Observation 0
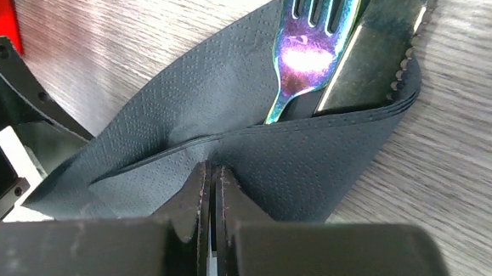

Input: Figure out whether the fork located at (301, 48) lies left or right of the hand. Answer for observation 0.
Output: Right.
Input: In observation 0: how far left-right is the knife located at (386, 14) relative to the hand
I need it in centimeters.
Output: 5 centimeters right.
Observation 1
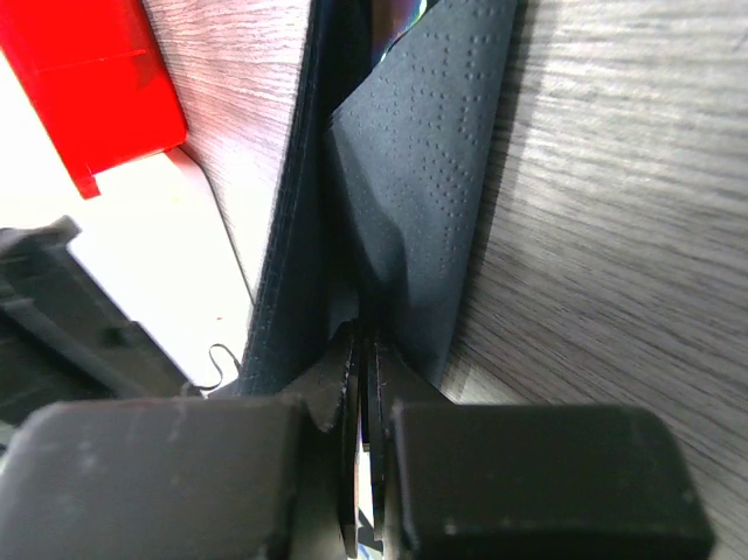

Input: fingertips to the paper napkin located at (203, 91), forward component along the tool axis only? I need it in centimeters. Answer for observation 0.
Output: 2 centimeters.
